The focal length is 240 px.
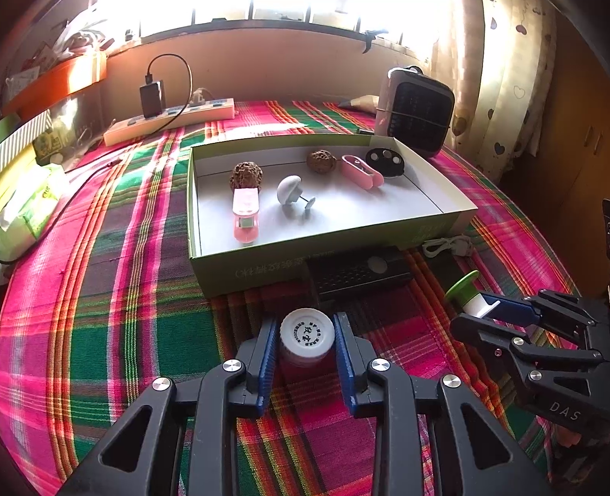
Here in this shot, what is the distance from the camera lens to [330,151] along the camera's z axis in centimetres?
25.2

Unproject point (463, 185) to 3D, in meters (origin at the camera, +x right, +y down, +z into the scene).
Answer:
(0.242, -0.098, 0.296)

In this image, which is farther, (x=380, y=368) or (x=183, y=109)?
(x=183, y=109)

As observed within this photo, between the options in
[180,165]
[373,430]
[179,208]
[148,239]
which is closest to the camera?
[373,430]

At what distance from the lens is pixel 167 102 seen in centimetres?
42.9

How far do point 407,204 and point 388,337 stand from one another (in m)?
0.148

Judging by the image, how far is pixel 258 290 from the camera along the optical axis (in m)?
0.141

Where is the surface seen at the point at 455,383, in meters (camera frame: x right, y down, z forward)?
(0.052, 0.046, 0.060)

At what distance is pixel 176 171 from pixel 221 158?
0.193ft

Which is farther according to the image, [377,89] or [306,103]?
[377,89]

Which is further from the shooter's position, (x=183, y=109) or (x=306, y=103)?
(x=306, y=103)

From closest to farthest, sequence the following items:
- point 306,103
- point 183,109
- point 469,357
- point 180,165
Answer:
point 469,357 → point 180,165 → point 183,109 → point 306,103

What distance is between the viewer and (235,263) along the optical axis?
0.116 m

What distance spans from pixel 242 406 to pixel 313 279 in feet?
0.249

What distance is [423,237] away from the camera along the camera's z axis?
174 millimetres

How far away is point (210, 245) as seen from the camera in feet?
0.513

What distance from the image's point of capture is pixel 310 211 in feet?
0.640

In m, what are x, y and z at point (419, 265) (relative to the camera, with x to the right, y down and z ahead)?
(0.090, 0.013, 0.171)

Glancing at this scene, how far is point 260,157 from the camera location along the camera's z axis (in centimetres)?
22.8

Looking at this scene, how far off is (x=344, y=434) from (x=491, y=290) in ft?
0.574

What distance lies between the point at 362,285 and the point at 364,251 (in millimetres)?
25

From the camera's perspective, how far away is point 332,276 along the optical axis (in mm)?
128
